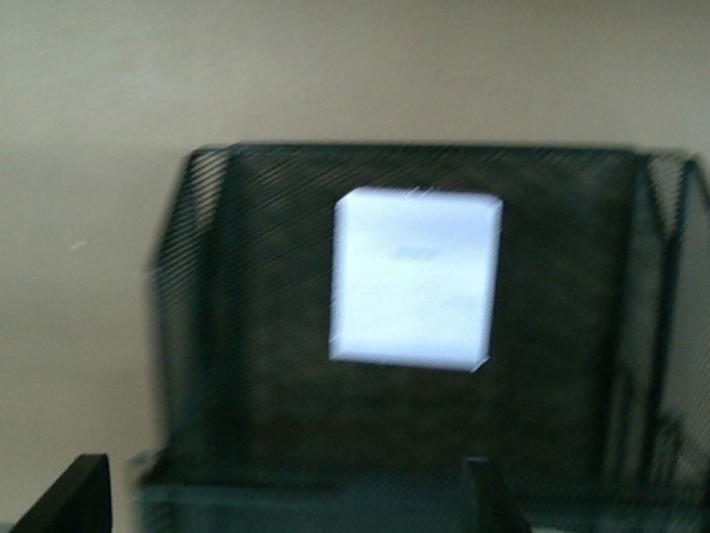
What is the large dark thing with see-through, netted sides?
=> A mesh rack or basket
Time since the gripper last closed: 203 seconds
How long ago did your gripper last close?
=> 203 seconds ago
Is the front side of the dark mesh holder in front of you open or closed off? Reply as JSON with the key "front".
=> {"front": "open"}
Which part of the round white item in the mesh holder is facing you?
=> The white item isn't round; it's roughly rectangular, with its broad flat face toward you.
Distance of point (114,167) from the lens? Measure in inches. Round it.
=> 15
